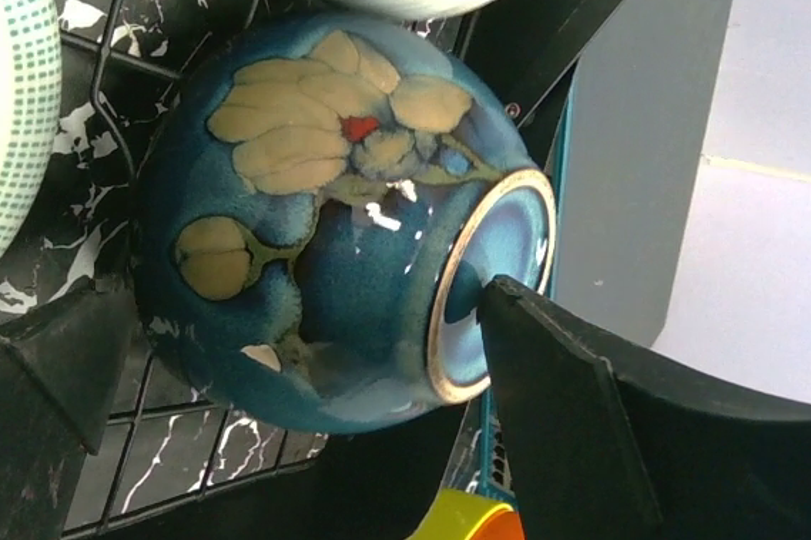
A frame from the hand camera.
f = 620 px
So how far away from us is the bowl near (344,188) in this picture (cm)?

12.5 centimetres.

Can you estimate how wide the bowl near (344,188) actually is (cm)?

8.3 centimetres.

